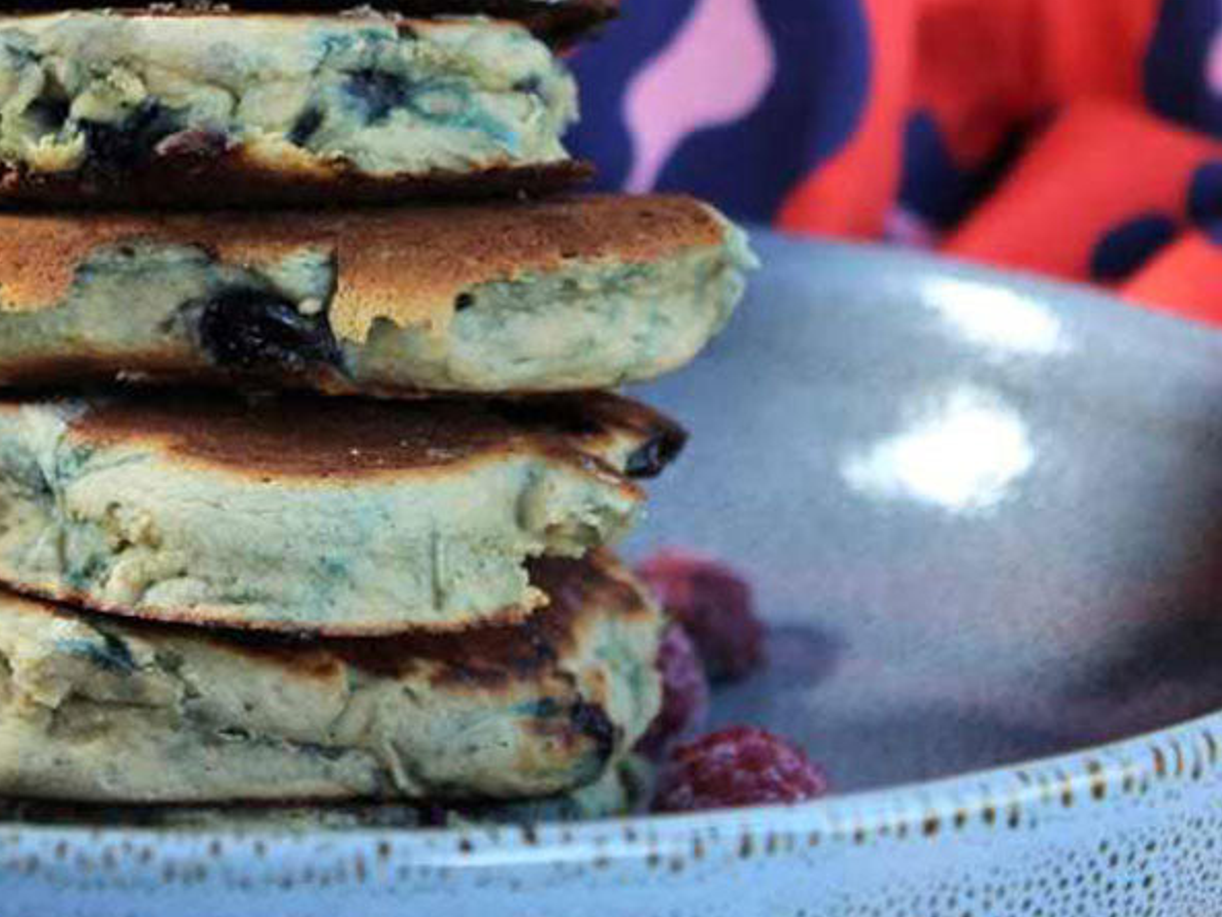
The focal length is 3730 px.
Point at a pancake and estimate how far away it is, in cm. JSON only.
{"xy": [260, 295], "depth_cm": 30.3}
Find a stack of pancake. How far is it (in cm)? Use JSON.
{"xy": [213, 209], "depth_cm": 31.0}
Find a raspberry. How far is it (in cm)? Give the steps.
Position in the image: (736, 771)
Edges: (654, 779), (817, 767)
Span in the image = sqrt((817 - 654)**2 + (779 - 767)**2) = 163 px
Actual span ~ 1.5 cm
Distance from the camera = focal length * actual span / span in the image = 3730 * 1.5 / 163 = 34.3 cm
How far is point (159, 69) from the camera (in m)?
0.299
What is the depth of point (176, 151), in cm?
30.0
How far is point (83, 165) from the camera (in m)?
0.304
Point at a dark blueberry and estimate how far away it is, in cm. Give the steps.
Position in the image: (264, 334)
Edges: (198, 318), (341, 351)
Span in the image = sqrt((341 - 198)**2 + (351 - 318)**2) = 147 px
Actual span ~ 1.2 cm
Distance from the camera = focal length * actual span / span in the image = 3730 * 1.2 / 147 = 30.4 cm
